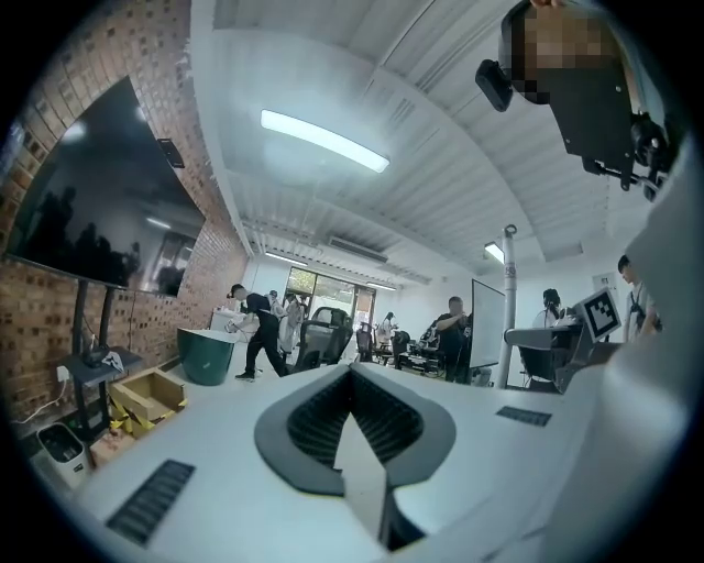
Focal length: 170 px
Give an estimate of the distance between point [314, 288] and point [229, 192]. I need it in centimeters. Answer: 436 centimeters
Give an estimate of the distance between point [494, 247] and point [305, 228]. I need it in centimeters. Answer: 418 centimeters
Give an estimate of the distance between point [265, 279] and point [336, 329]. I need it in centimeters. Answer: 482 centimeters
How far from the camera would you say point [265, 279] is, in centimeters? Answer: 544 centimeters
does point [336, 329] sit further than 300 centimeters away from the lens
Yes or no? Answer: no
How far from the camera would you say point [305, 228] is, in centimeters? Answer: 402 centimeters
